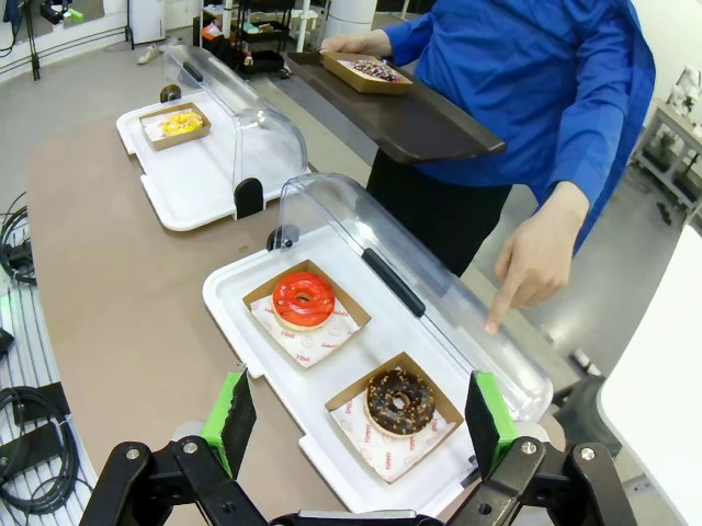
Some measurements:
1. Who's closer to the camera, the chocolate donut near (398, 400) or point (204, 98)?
When the chocolate donut near (398, 400) and point (204, 98) are compared by distance to the camera, the closer is the chocolate donut near (398, 400).
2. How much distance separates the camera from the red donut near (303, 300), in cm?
Measured from the camera, the red donut near (303, 300) is 56.7 cm away.
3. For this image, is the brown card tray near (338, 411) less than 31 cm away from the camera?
No.
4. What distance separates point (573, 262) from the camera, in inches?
Along the camera's viewing axis, point (573, 262) is 89.1 in out.
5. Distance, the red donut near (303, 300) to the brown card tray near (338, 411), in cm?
As the crow flies, the red donut near (303, 300) to the brown card tray near (338, 411) is 16.6 cm.
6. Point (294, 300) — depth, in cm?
The camera sees point (294, 300) at a depth of 56.3 cm.
